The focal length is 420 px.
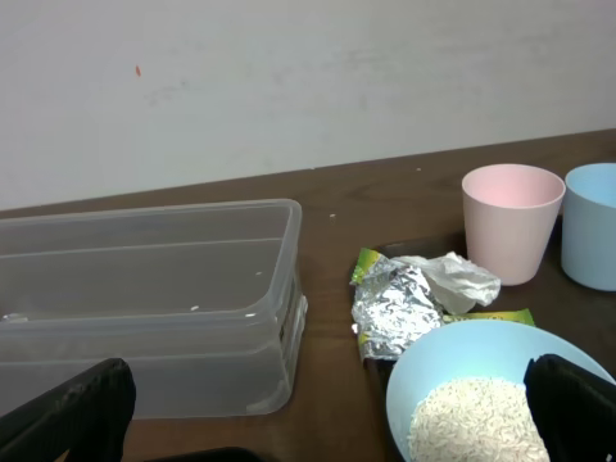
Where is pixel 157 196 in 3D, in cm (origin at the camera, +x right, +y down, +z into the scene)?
(-21.5, -4.9, 61.0)

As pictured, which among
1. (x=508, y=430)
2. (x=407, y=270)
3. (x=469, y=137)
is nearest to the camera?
(x=508, y=430)

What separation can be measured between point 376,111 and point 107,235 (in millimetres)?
384

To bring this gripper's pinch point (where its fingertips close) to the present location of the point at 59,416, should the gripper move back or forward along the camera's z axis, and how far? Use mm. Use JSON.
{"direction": "back", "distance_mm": 22}

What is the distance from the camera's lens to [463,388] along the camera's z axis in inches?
9.95

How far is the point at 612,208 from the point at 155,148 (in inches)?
21.49

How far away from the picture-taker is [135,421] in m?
0.289

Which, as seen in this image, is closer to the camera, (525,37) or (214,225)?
(214,225)

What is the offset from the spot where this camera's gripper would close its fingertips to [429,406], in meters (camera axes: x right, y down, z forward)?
(0.069, 0.073, 0.153)

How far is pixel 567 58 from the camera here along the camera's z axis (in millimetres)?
544

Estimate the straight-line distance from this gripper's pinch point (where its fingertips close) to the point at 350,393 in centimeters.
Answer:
20.1

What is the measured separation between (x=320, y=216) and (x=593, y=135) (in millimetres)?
433

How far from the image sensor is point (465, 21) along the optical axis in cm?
52.1

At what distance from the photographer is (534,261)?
1.064ft

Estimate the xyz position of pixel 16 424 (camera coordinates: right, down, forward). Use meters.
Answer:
(-0.045, 0.030, 0.067)

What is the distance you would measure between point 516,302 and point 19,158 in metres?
0.661

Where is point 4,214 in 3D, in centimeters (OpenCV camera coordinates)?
(-44.5, -2.4, 63.3)

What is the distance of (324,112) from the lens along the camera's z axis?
578 millimetres

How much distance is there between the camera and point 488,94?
0.567m

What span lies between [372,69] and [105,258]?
39.7 centimetres

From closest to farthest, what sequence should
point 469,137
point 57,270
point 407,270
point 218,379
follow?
point 218,379
point 407,270
point 57,270
point 469,137

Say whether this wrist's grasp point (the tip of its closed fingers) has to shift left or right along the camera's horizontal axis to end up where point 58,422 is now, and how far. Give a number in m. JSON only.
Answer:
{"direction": "left", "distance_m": 0.047}

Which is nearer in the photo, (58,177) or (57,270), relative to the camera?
(57,270)

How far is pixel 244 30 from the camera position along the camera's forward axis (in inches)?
20.71

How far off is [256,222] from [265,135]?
0.960 feet

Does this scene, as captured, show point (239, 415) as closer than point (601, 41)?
Yes

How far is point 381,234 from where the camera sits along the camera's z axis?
443mm
